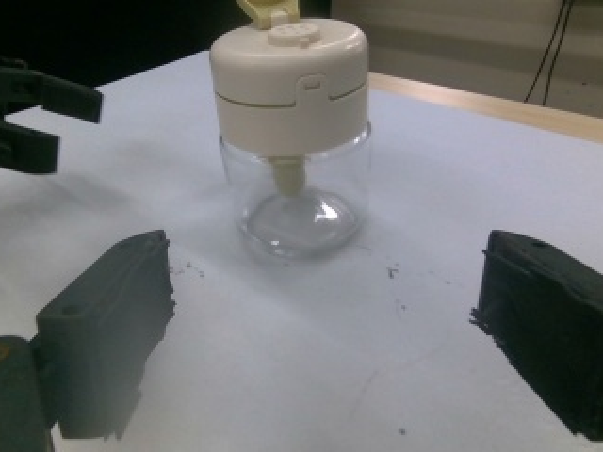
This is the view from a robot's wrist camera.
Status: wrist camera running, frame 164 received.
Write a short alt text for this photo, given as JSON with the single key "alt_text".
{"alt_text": "A clear container with an open cream flip-top lid on a pale tabletop, seen between dark gripper fingers"}
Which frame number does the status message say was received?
Frame 164
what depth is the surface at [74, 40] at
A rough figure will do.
723 mm.
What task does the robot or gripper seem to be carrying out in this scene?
It seems to be approaching a container on the table, perhaps to grasp it or work its lid.
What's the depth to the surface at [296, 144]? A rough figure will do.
194 mm.
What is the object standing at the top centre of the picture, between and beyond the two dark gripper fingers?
It is a clear container with a cream-coloured flip-top lid.
